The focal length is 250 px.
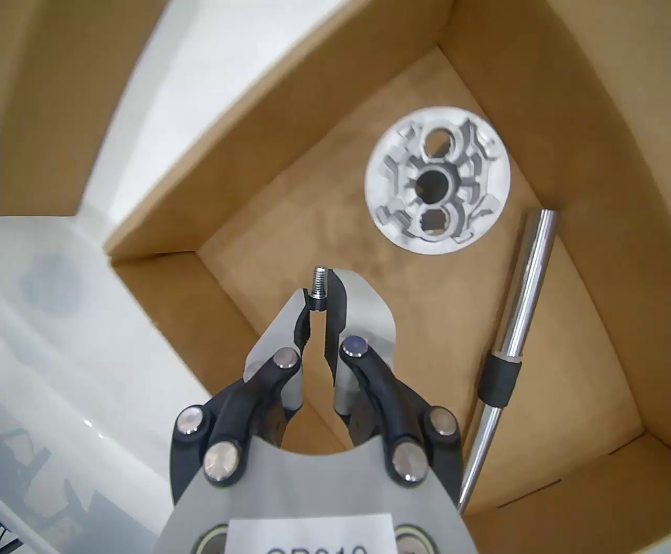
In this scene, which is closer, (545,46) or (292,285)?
(545,46)

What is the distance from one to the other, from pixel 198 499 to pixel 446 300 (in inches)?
6.24

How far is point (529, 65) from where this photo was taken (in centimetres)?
9.3

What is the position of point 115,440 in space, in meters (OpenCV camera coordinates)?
(-0.221, 0.160, 0.249)

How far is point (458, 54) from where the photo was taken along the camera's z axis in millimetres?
124

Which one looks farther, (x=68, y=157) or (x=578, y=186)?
(x=68, y=157)

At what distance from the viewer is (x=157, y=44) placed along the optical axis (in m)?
0.164

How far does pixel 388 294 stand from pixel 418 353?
0.154 ft

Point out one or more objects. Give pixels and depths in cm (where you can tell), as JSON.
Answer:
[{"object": "chrome rod", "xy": [523, 283], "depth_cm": 14.5}, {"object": "round cast-metal disc", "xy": [437, 187]}, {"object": "small threaded bolt", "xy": [318, 285], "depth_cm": 12.5}]

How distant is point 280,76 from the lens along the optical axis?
0.090 metres

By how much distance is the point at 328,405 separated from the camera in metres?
0.197

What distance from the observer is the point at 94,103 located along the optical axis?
154 millimetres

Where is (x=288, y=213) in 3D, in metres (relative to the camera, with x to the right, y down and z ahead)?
(-0.030, -0.045, 0.171)

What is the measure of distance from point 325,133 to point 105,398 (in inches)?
12.11

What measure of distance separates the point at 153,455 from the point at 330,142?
1.062 ft

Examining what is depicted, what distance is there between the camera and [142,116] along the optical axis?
17.6 centimetres

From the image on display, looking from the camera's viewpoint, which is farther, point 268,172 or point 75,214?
point 75,214

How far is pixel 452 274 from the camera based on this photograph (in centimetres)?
16.4
